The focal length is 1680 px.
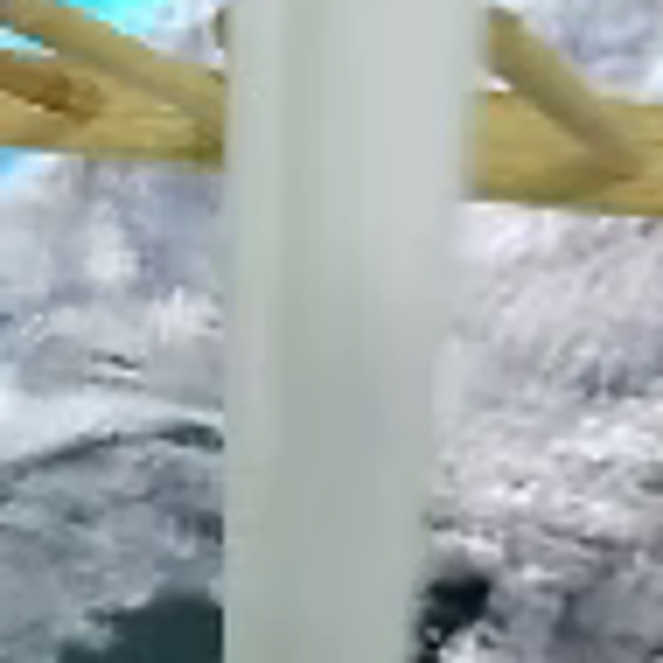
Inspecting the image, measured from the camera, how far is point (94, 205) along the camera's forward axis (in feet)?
1.179

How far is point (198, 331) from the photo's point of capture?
34.6cm

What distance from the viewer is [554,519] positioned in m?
0.315

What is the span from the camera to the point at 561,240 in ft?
1.053

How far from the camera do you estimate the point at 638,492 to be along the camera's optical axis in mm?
310

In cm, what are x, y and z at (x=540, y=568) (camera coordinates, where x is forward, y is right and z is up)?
(31.4, 3.9, -4.4)

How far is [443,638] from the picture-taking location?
319 mm

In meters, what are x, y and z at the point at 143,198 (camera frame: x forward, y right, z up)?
(0.355, -0.040, 0.028)

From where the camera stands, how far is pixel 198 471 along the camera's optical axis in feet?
1.122

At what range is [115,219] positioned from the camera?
35.7 centimetres

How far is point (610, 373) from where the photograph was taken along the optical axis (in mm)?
315
